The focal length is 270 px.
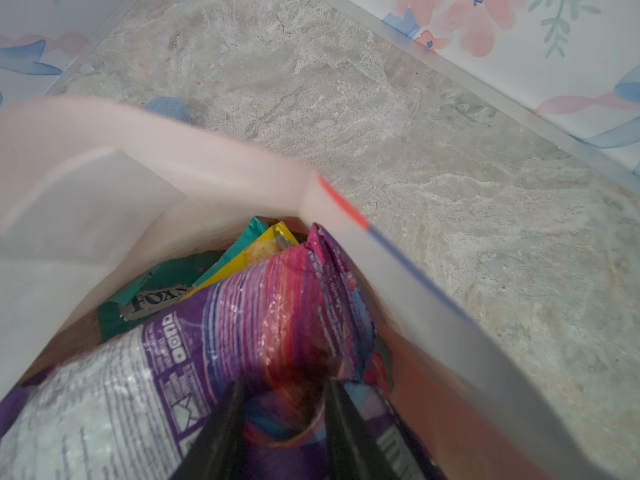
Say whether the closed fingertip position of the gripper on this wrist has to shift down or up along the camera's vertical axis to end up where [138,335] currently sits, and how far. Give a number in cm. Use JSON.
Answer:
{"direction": "up", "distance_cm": 1.7}

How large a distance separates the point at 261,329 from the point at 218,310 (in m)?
0.02

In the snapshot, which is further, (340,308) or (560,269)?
(560,269)

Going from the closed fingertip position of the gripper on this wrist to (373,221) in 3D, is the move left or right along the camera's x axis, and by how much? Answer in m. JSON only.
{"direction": "right", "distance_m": 0.075}

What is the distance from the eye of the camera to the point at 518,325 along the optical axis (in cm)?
33.3

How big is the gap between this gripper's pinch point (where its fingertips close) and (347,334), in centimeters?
3.0

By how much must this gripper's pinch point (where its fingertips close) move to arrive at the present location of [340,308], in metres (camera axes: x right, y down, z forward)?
(0.020, -0.028, 0.005)

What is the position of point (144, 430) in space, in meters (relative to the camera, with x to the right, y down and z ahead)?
(-0.058, 0.059, 0.082)

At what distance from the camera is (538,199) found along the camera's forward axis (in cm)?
36.3

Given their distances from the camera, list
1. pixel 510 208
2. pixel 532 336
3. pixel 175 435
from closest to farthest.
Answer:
pixel 175 435, pixel 532 336, pixel 510 208

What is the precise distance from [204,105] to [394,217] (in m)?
0.28

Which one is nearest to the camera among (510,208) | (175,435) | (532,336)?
(175,435)

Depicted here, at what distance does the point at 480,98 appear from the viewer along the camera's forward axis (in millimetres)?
381

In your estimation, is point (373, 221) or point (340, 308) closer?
point (340, 308)

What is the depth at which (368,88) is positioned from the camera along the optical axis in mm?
367

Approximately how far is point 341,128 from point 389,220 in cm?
12.6

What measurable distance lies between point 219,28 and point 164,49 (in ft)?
0.27

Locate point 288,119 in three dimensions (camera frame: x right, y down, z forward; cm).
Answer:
(-4.4, -14.7, 34.8)

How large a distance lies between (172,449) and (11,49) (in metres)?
0.53

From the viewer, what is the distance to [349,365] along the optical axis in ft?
0.32

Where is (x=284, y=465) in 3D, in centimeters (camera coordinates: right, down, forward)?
(-1.0, 6.0, 7.6)

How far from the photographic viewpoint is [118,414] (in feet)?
0.27

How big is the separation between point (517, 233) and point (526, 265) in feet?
0.12

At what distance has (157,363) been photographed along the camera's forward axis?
0.09 metres

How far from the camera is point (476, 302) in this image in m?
0.33

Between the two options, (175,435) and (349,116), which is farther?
(349,116)

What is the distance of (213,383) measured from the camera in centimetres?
8.9
